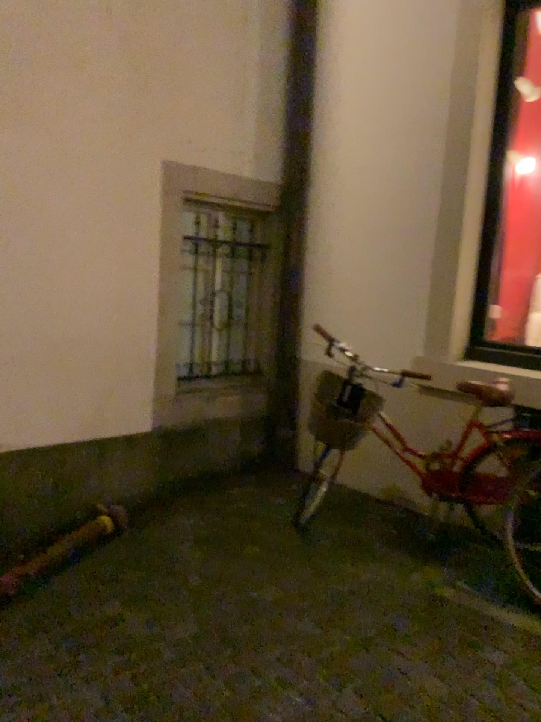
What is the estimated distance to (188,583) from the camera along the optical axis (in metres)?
2.72

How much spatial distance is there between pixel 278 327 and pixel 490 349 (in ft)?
4.77

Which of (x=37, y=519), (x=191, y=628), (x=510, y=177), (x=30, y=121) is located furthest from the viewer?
(x=510, y=177)

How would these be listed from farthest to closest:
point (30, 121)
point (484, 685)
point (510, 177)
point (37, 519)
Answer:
point (510, 177), point (37, 519), point (30, 121), point (484, 685)

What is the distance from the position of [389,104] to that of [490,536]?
2.43 meters

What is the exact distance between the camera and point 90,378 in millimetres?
3316

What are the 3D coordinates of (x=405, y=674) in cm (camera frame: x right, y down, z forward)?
(47, 110, 207)

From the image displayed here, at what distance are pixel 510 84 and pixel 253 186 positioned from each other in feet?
5.20

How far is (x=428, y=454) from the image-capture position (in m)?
3.20

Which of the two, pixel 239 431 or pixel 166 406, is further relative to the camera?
pixel 239 431

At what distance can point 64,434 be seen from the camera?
10.7 feet

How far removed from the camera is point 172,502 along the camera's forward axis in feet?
12.1

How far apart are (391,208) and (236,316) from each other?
1.32 meters

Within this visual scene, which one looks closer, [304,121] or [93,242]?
[93,242]

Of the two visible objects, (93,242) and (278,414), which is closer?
(93,242)

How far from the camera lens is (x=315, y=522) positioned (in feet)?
10.8

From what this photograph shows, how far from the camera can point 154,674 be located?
2105 millimetres

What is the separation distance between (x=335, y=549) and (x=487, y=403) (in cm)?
106

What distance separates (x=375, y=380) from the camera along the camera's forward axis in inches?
112

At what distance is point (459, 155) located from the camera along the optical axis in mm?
3166

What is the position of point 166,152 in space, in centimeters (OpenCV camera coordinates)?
(-58, -114, 343)

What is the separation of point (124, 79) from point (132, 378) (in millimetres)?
1618

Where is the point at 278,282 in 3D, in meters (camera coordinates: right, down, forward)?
(0.07, -0.49, 4.17)
